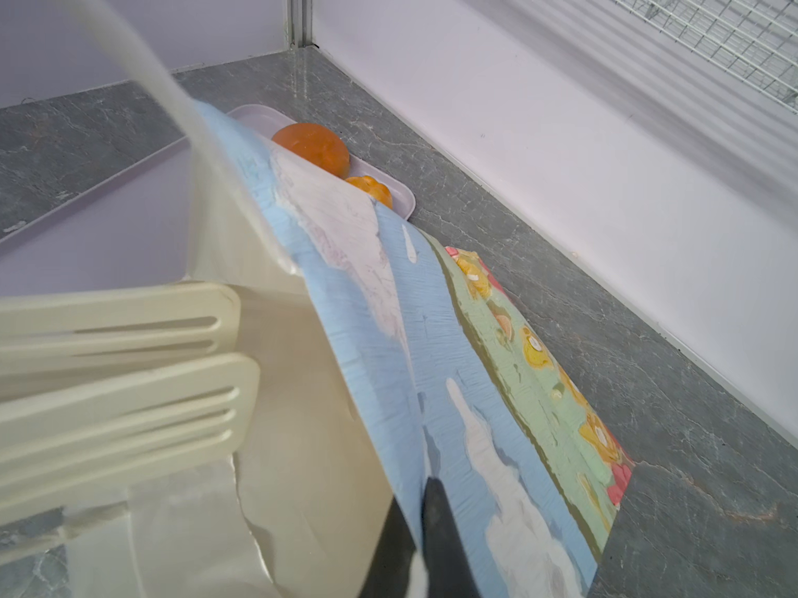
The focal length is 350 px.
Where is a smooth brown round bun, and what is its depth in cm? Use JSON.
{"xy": [308, 139], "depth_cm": 41.2}
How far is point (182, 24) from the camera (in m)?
0.53
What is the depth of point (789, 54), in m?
0.21
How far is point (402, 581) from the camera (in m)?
0.06
